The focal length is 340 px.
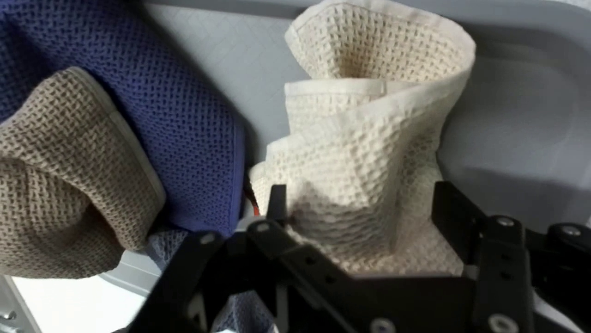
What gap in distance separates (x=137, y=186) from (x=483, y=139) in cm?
23.1

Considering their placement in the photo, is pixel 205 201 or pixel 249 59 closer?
pixel 249 59

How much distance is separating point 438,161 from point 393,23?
0.285 feet

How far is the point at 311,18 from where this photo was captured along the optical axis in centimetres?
17.7

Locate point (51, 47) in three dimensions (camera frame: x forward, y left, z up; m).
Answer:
(0.207, 0.152, 0.070)

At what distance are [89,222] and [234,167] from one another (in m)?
0.131

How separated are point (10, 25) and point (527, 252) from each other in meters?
0.271

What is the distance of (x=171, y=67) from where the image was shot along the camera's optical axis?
217 mm

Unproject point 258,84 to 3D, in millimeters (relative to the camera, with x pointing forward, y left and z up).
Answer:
(224, 26, 52)

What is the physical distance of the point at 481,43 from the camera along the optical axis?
17.1 centimetres

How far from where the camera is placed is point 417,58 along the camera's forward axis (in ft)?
0.570

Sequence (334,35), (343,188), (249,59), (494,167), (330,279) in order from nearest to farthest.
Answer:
(330,279)
(343,188)
(334,35)
(494,167)
(249,59)

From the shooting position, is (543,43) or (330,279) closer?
(330,279)

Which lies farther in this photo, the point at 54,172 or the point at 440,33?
the point at 54,172

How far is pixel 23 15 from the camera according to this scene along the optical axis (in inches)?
7.51

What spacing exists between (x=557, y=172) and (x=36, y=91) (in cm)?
30.7

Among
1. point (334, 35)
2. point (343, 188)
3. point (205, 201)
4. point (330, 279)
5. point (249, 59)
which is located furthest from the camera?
point (205, 201)

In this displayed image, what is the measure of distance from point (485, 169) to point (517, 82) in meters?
0.052

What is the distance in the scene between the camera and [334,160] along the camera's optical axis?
0.488 ft

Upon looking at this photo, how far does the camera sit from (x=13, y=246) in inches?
8.75

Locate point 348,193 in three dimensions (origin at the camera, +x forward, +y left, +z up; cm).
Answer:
(14.9, -2.2, -1.4)

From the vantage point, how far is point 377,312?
0.237ft

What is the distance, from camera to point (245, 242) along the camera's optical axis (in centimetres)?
11.7
